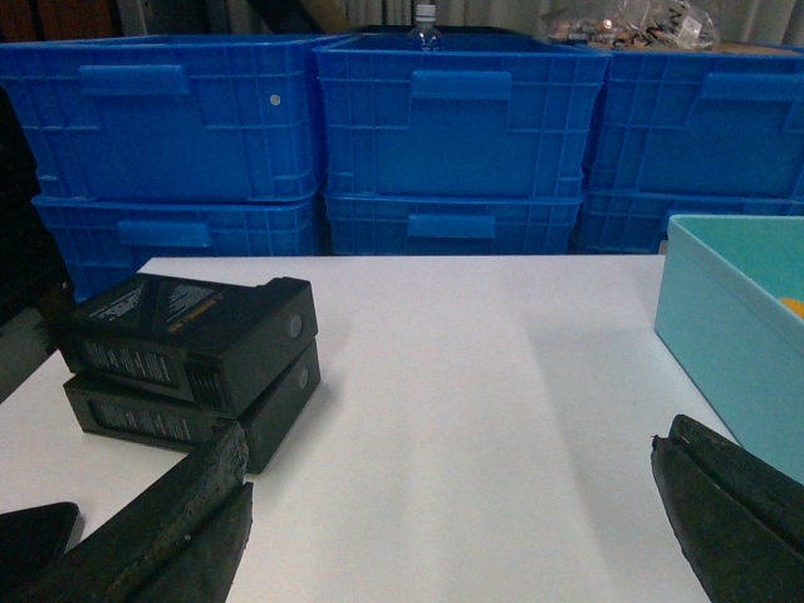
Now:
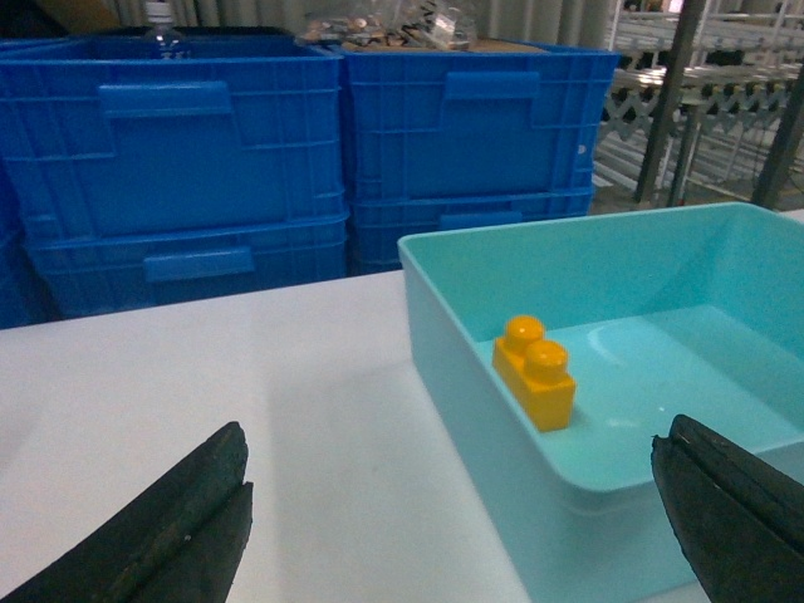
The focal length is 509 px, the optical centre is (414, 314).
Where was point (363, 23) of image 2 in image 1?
[609, 24]
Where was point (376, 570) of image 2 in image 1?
[648, 476]
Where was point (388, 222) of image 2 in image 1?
[615, 211]
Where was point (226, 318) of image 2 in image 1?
[477, 273]
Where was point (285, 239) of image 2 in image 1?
[525, 214]
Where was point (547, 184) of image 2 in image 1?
[785, 189]
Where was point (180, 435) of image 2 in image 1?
[461, 352]
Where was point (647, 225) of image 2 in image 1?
out of view
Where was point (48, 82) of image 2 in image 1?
[377, 67]
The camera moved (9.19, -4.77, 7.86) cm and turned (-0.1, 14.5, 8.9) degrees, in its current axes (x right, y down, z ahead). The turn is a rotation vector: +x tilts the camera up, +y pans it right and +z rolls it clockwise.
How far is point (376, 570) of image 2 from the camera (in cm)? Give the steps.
Match in image 1: (648, 476)
Lens distortion: small
Without the rotation = (648, 476) rotated by (0.1, -14.5, -8.9) degrees = (526, 436)
Shift in x = 526 − 376 = 150 px
Pixels from centre = 526 − 414 = 112 px
Depth = (focal length × move right − pixels from centre × move ahead) / shift = (509 × 9.19 − 112 × 7.86) / 150 = (4677.71 − 880.32) / 150 = 3797.39 / 150 = 25.3 cm
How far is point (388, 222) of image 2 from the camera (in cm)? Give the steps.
Match in image 1: (615, 211)
Lens distortion: small
Without the rotation = (615, 211) rotated by (0.1, -14.5, -8.9) degrees = (461, 198)
Shift in x = 461 − 388 = 73 px
Pixels from centre = 461 − 414 = 47 px
Depth = (focal length × move right − pixels from centre × move ahead) / shift = (509 × 9.19 − 47 × 7.86) / 73 = (4677.71 − 369.42) / 73 = 4308.29 / 73 = 59.0 cm
